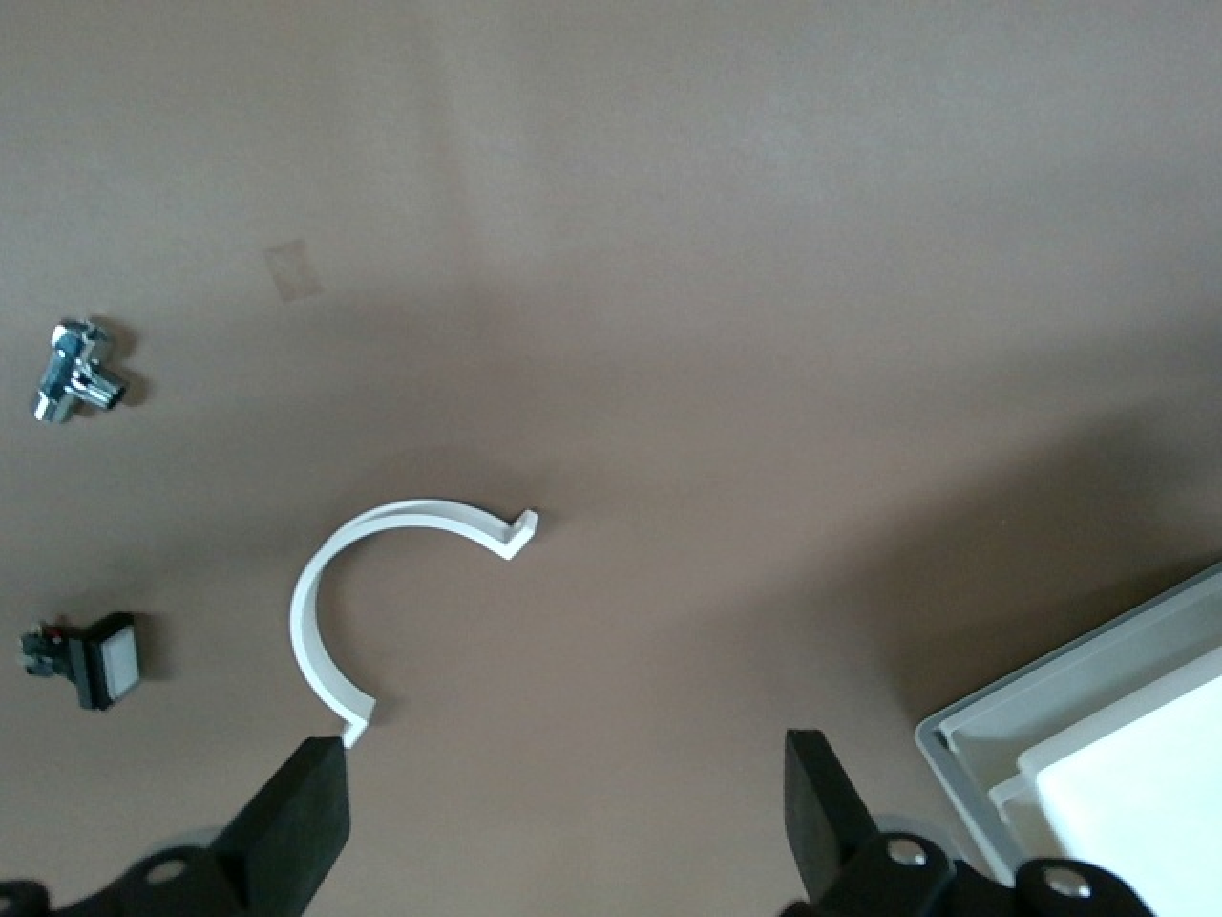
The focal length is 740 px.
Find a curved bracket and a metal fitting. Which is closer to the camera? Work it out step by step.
Curved bracket: pixel (306, 610), depth ≈ 44.8 cm
Metal fitting: pixel (77, 369), depth ≈ 39.3 cm
Comparison: 39.3 < 44.8
Answer: metal fitting
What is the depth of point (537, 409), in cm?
43.2
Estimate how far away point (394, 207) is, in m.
0.39
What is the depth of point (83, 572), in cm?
44.4
